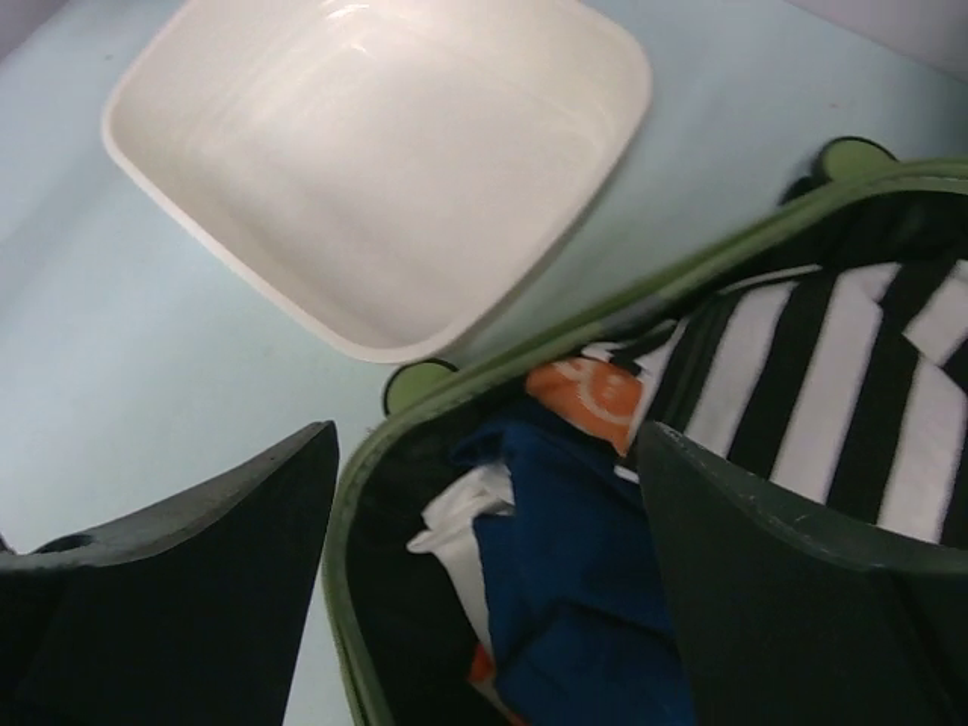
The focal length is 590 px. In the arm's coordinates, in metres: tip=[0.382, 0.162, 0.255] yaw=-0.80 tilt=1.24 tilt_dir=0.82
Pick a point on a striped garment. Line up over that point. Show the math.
Striped garment: pixel (822, 378)
Where the gripper would land: (531, 492)
Error right in the image ≈ 0.121 m
Error up in the image ≈ 0.041 m
Image right, in the arm's axes = (cos(yaw), sin(yaw)) = (cos(-0.80), sin(-0.80)) = (0.697, -0.717)
Image up, in the arm's axes = (-sin(yaw), cos(yaw)) = (0.717, 0.697)
Move = error right × image right + error up × image up = 0.121 × (0.697, -0.717) + 0.041 × (0.717, 0.697) = (0.114, -0.058) m
Target = tip + move = (0.382, 0.162) + (0.114, -0.058) = (0.496, 0.104) m
Distance to move = √(0.114² + (-0.058)²) = 0.128 m
Lined up before moving (within 0.02 m)? 0.128 ≥ 0.02, so no
